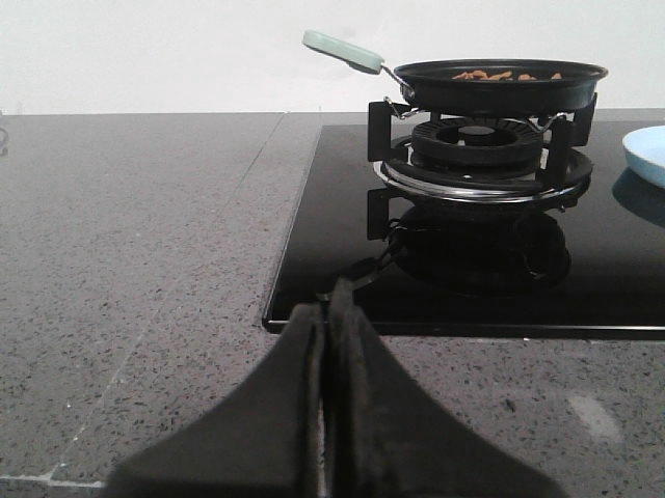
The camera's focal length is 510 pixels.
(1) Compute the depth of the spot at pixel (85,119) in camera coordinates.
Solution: 0.703 metres
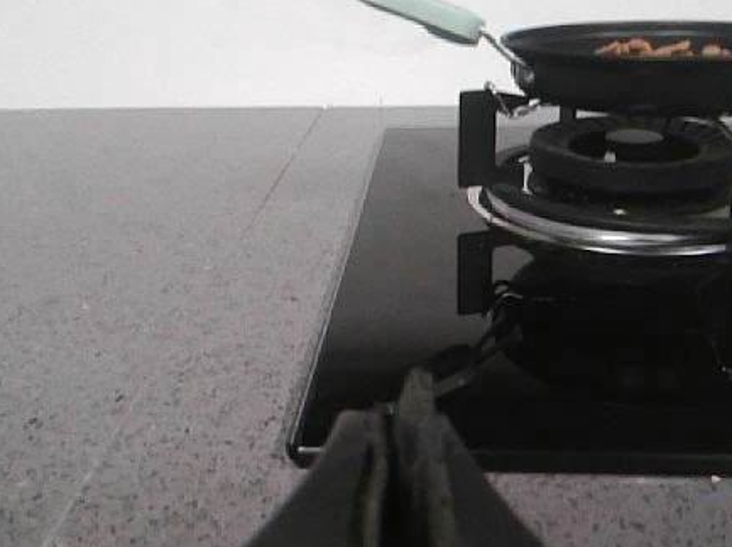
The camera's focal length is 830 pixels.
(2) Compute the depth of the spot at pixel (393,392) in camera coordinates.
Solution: 0.286 metres
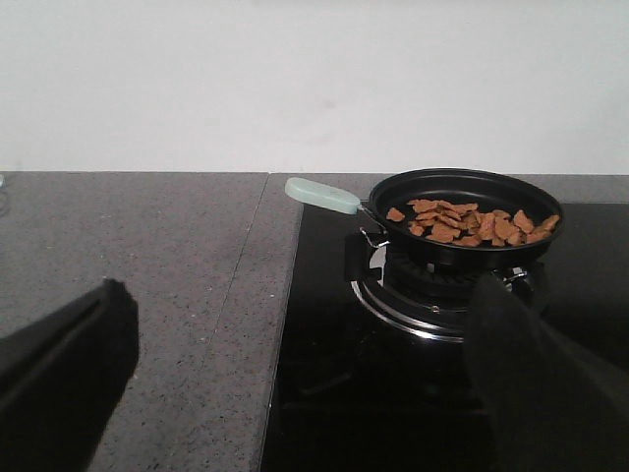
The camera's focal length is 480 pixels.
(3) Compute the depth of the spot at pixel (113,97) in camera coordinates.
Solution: 0.678 metres
